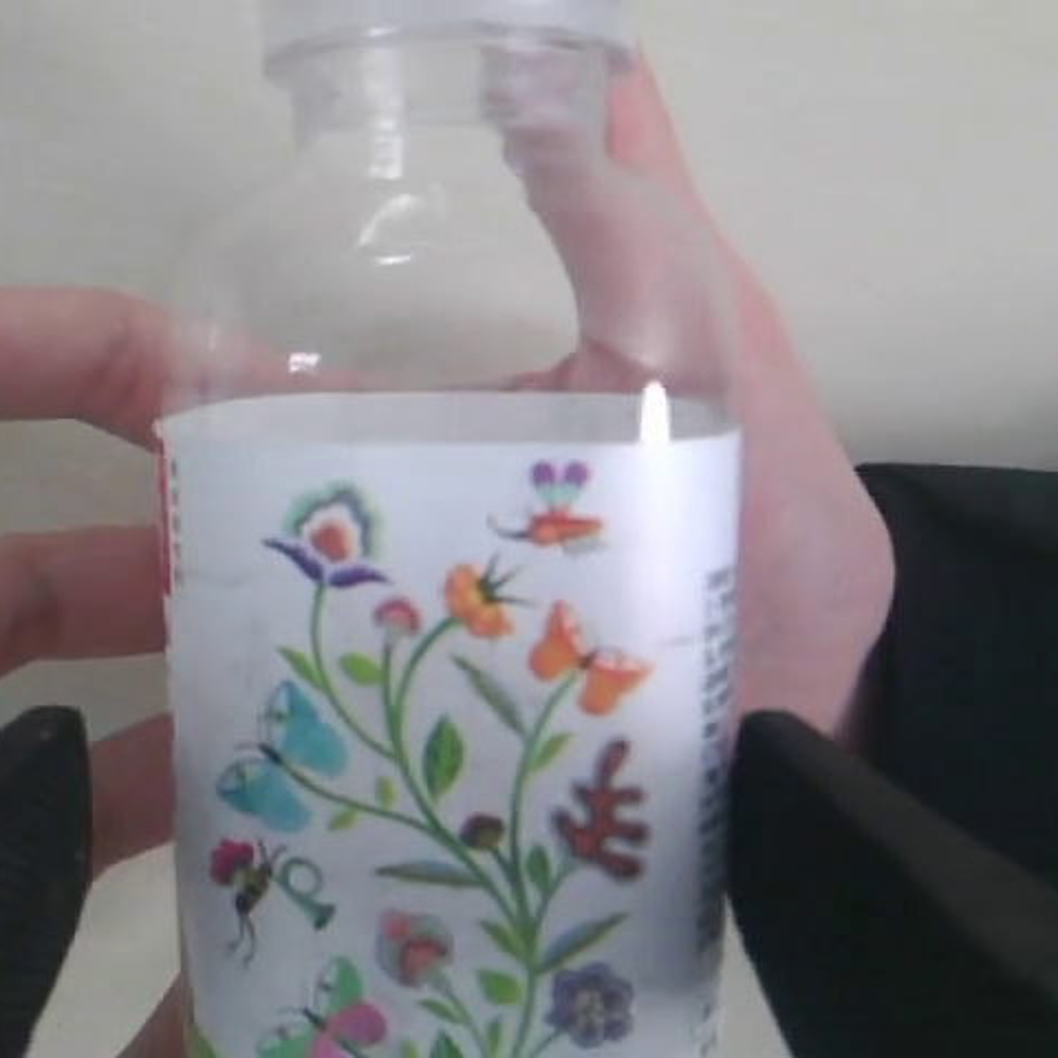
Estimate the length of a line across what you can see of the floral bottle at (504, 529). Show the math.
Actual size ≈ 5.3 cm
Endpoints: (166, 529), (737, 529)
Apparent size = 737 - 166 = 571 px
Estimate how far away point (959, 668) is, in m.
0.155
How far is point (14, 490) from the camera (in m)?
0.210
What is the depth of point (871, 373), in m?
0.229
